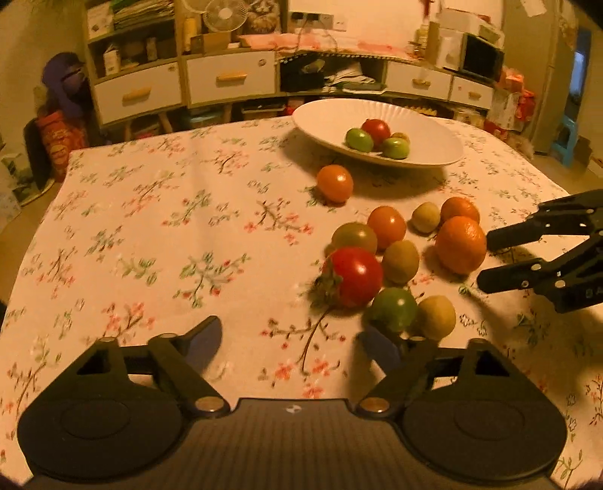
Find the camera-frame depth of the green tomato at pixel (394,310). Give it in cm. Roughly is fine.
15 cm.
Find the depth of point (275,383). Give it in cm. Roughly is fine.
14 cm.
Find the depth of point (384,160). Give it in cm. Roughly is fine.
23 cm.
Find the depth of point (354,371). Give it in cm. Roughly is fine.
14 cm.
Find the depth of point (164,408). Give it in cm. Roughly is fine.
5 cm.
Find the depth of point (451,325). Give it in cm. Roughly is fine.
14 cm.
